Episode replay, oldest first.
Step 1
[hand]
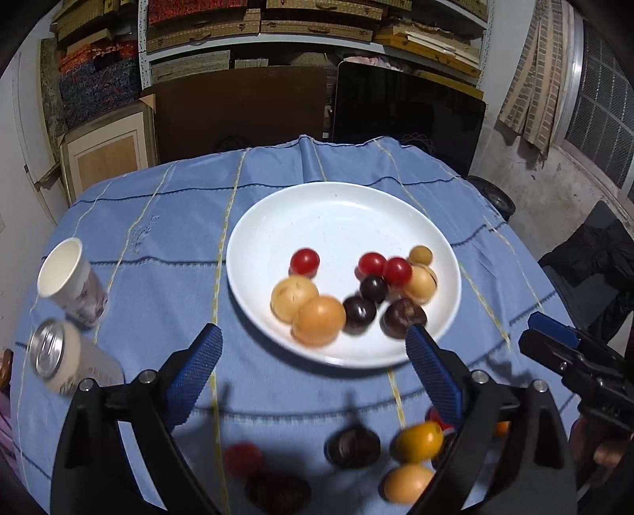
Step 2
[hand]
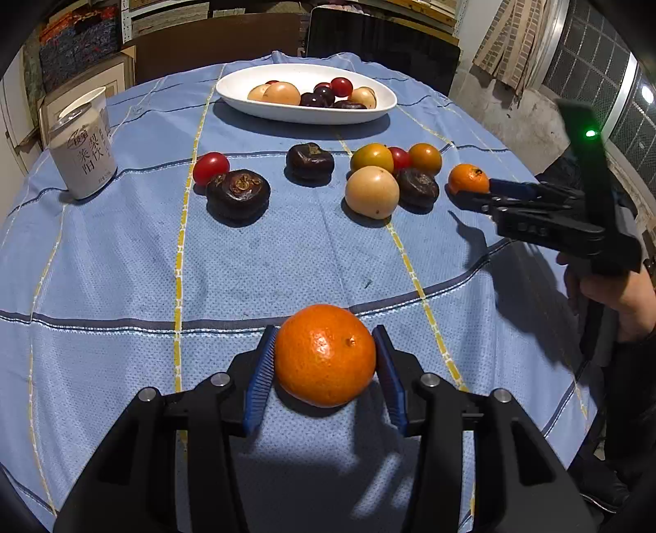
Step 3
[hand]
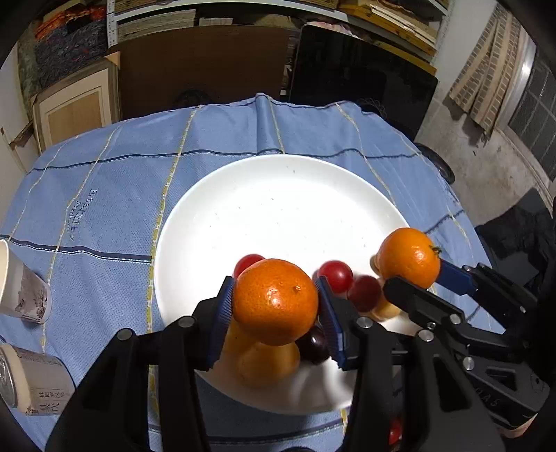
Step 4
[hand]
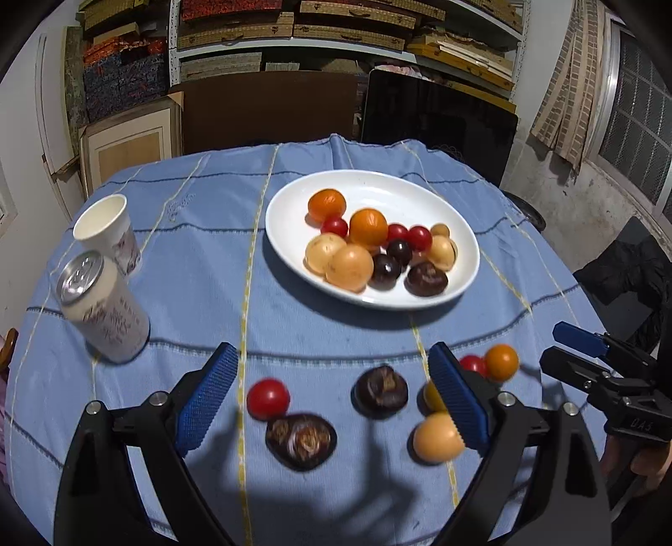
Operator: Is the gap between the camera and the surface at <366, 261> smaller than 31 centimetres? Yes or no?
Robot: Yes
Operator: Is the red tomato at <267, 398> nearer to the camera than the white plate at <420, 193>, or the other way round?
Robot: The red tomato
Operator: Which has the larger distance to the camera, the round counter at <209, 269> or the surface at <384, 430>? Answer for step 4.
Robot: The round counter at <209, 269>
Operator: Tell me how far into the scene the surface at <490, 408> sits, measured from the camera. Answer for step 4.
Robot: 6.4 centimetres
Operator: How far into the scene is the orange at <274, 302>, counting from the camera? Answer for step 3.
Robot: 9.3 centimetres
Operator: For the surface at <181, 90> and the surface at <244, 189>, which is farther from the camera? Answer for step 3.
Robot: The surface at <181, 90>
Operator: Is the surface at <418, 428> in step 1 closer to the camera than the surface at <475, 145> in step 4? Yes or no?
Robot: Yes
